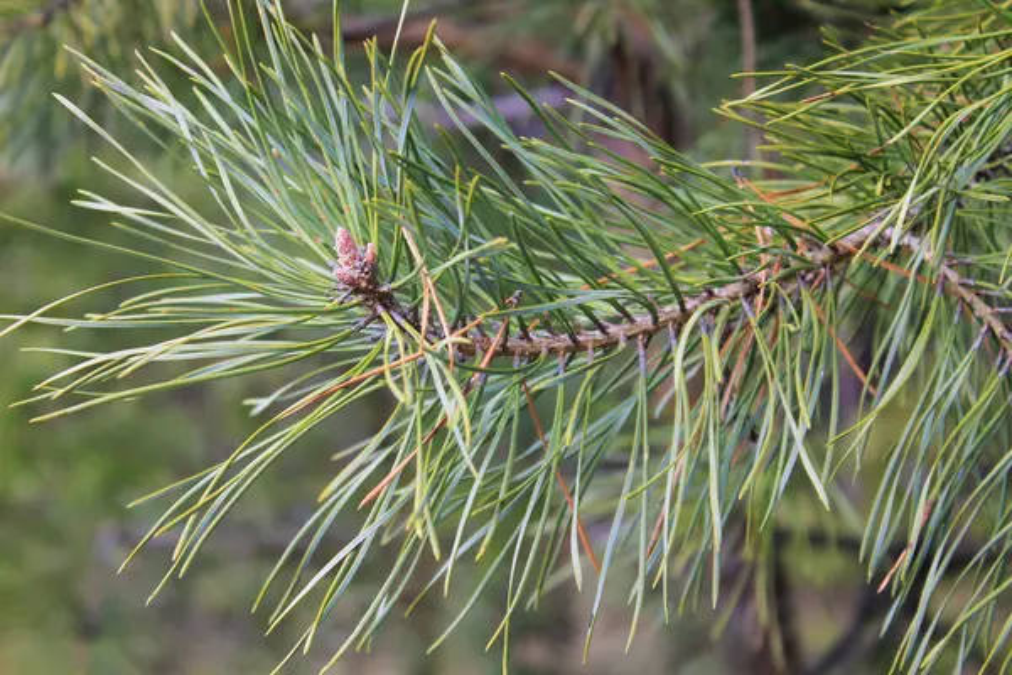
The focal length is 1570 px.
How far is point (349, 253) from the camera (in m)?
0.32
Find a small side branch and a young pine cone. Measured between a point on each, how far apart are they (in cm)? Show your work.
Small side branch: at (700, 299), depth ≈ 35.5 cm
Young pine cone: at (355, 262), depth ≈ 31.6 cm
Gap across the image ≈ 7.5 cm
Depth gap = 35.5 - 31.6 = 3.9 cm
Total distance = √(gap across the image² + depth gap²) = √(7.5² + 3.9²) = 8.5 cm
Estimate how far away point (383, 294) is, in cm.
32.0
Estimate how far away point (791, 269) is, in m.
0.35
